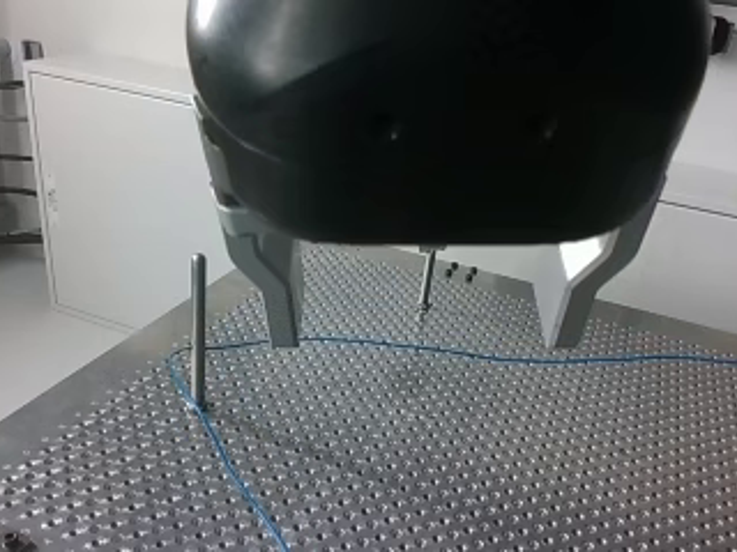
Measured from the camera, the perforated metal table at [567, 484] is 61.1 centimetres away.
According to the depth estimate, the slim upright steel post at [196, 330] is 61.3 centimetres from the camera.
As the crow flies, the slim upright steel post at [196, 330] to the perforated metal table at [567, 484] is 35.3 centimetres.
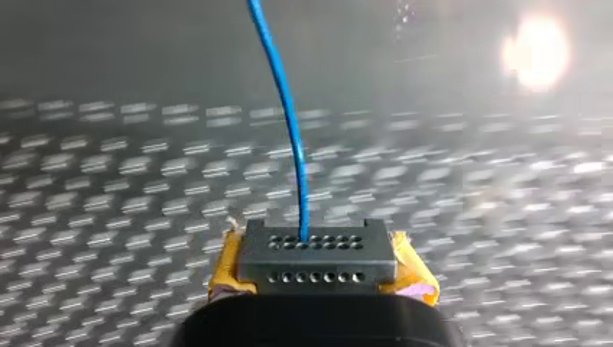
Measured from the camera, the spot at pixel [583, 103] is 18.2 centimetres away.
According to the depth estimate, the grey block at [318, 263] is 10.8 centimetres from the camera.
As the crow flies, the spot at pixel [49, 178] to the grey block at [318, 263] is 16.8 centimetres.
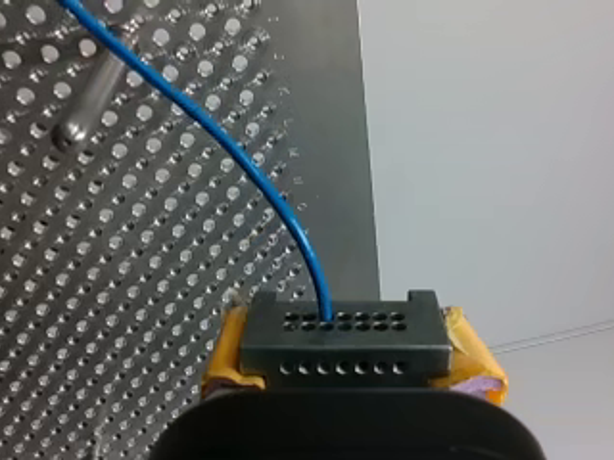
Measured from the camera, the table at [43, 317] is 40.2 centimetres away.
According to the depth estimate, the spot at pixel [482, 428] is 7.8 centimetres from the camera.
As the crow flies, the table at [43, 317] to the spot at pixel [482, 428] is 38.4 centimetres.
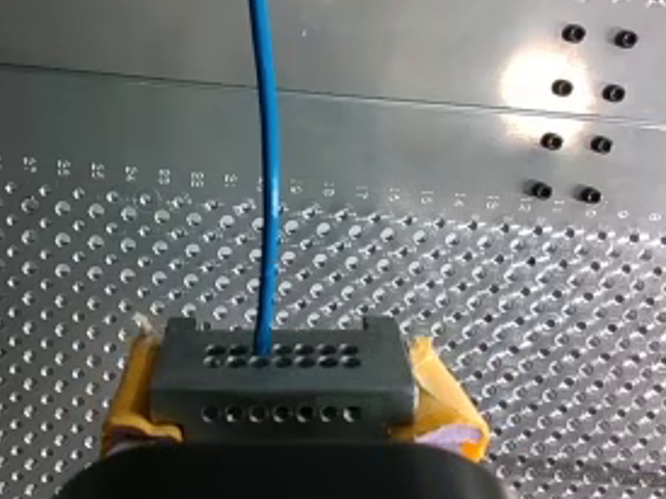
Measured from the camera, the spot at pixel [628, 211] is 46.4 centimetres away.
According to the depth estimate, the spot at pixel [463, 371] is 48.6 centimetres from the camera.
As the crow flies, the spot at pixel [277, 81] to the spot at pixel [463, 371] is 22.3 centimetres.
